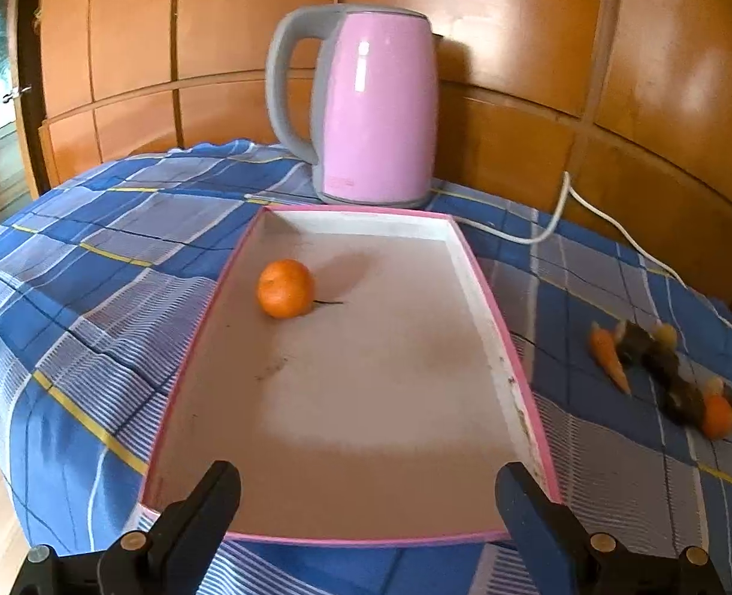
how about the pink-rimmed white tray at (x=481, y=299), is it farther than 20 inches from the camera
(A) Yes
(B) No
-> (B) No
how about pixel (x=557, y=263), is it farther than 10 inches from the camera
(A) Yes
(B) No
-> (A) Yes
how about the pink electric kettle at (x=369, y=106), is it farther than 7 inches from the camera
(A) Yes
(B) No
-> (A) Yes
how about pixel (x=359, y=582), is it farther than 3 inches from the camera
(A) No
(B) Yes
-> (B) Yes
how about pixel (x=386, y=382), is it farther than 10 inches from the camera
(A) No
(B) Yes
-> (A) No
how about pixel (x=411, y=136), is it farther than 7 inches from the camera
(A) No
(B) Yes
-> (B) Yes
